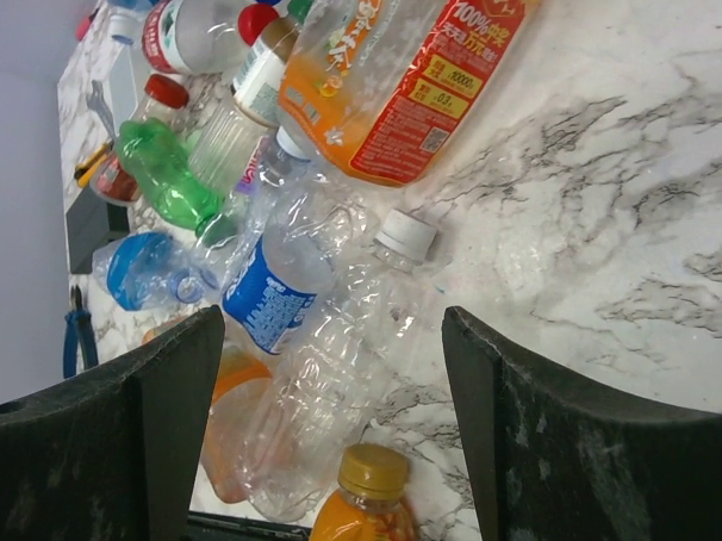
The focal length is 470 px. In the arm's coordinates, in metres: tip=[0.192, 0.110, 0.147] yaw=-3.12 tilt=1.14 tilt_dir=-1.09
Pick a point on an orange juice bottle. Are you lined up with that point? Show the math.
Orange juice bottle: at (394, 58)
Going straight down, the gripper lands at: (519, 308)
Gap right in the image ~ -0.024 m
Gap up in the image ~ 0.121 m
Image right, in the arm's axes = (cos(yaw), sin(yaw)) = (cos(-3.12), sin(-3.12)) = (-1.000, -0.022)
Image up, in the arm's axes = (-sin(yaw), cos(yaw)) = (0.022, -1.000)
Move = gap right * image right + gap up * image up = -0.024 * (-1.000, -0.022) + 0.121 * (0.022, -1.000) = (0.027, -0.120) m
Target = tip + move = (0.192, 0.110) + (0.027, -0.120) = (0.219, -0.010) m
Distance to move = sqrt(0.027**2 + (-0.120)**2) = 0.123 m
Lined up (within 0.02 m)? 0.123 >= 0.02, so no
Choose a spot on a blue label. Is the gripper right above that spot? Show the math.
Blue label: at (259, 302)
Going straight down, the gripper lands at: (519, 308)
Gap right in the image ~ -0.169 m
Gap up in the image ~ 0.005 m
Image right, in the arm's axes = (cos(yaw), sin(yaw)) = (cos(-3.12), sin(-3.12)) = (-1.000, -0.022)
Image up, in the arm's axes = (-sin(yaw), cos(yaw)) = (0.022, -1.000)
Move = gap right * image right + gap up * image up = -0.169 * (-1.000, -0.022) + 0.005 * (0.022, -1.000) = (0.169, -0.001) m
Target = tip + move = (0.192, 0.110) + (0.169, -0.001) = (0.361, 0.109) m
Distance to move = sqrt(0.169**2 + (-0.001)**2) = 0.169 m
Lined up (within 0.02 m)? 0.169 >= 0.02, so no
